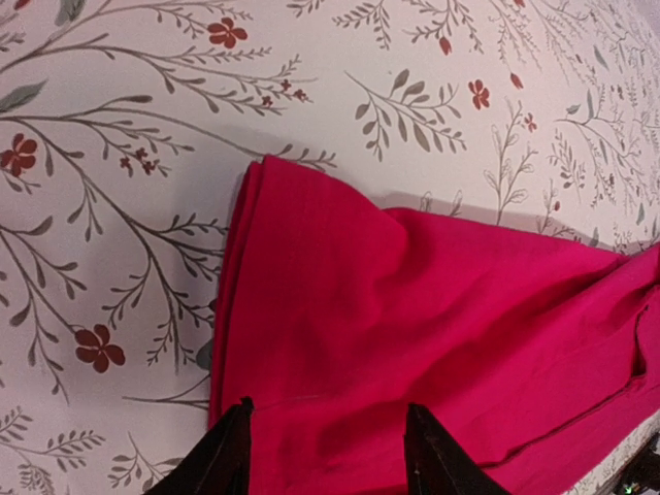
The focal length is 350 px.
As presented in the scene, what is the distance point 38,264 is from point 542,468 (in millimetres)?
338

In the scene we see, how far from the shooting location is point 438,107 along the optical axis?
15.2 centimetres

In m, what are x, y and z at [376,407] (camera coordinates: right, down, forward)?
(0.021, 0.069, 0.136)

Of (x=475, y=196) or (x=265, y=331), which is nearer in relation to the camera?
(x=265, y=331)

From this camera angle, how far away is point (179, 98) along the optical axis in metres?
0.11

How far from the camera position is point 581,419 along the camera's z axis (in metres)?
0.22

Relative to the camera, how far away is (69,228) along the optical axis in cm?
9.9

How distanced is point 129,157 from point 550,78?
0.819 feet

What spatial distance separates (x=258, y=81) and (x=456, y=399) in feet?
0.53

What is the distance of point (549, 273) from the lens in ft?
0.54

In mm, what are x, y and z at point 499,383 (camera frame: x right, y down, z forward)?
(91, 74, 161)

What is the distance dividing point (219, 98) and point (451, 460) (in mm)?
131

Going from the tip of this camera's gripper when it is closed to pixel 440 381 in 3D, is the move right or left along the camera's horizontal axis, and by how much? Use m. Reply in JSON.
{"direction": "right", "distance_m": 0.052}

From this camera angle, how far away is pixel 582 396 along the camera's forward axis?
8.67 inches

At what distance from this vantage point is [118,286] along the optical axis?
0.11m

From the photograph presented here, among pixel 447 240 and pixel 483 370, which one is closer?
pixel 447 240

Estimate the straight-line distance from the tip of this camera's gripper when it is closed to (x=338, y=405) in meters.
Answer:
0.04

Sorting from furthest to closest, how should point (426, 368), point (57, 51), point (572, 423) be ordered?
1. point (572, 423)
2. point (426, 368)
3. point (57, 51)

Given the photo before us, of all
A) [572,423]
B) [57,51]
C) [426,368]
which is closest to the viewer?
[57,51]

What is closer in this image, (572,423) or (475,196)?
(475,196)

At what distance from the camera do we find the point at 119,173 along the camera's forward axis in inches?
4.14

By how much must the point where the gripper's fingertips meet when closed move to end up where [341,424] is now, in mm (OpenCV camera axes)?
(6, 22, 37)

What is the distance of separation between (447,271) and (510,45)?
0.15m

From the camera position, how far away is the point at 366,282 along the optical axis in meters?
0.12

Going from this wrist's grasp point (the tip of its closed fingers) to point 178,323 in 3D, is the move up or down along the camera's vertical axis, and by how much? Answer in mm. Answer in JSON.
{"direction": "up", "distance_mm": 23}

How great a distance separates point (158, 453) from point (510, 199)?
20.8cm

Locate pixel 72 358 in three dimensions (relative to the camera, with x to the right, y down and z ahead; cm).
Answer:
(-9.2, 4.2, 10.0)
